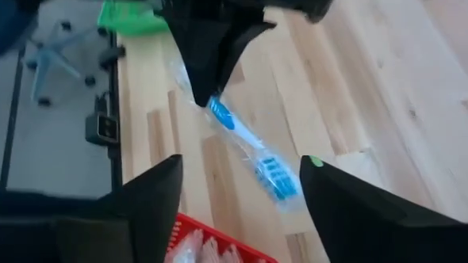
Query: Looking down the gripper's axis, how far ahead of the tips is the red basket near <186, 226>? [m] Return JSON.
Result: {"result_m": 0.157}
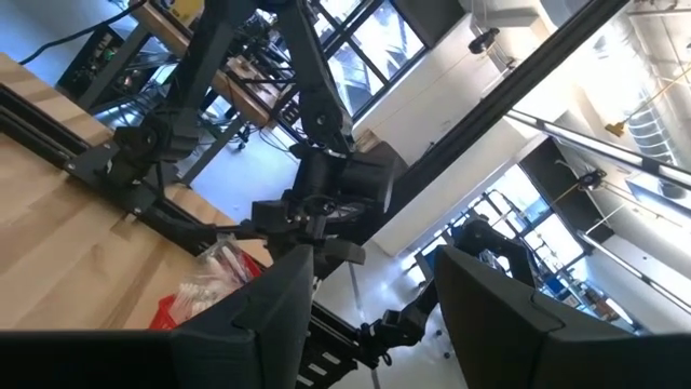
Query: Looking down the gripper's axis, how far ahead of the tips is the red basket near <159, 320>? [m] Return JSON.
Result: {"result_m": 0.247}
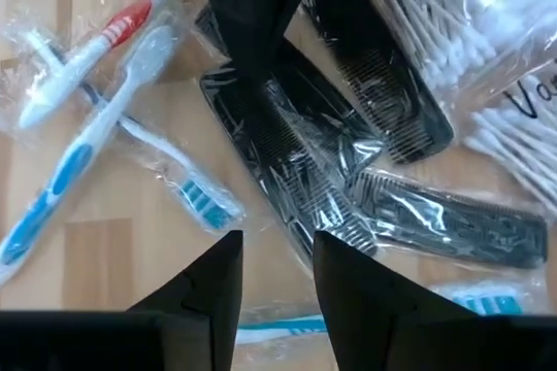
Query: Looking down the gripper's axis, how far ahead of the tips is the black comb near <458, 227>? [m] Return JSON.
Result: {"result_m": 0.044}
